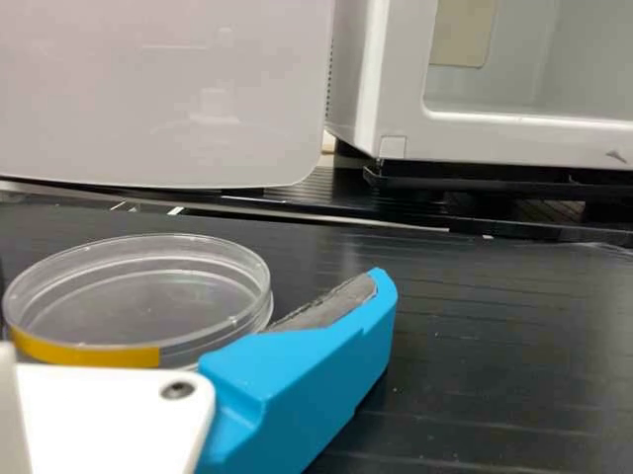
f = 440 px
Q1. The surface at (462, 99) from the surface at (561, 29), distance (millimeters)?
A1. About 131 millimeters, straight-line.

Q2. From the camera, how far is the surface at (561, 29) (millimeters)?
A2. Its depth is about 528 millimeters.

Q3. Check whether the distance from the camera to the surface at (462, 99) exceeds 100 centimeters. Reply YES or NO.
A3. NO

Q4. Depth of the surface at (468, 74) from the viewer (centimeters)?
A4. I'd say 56.3 centimeters.

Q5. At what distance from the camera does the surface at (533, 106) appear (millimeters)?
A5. Somewhere near 570 millimeters.

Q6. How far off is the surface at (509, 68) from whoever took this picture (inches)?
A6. 22.0 inches, roughly.

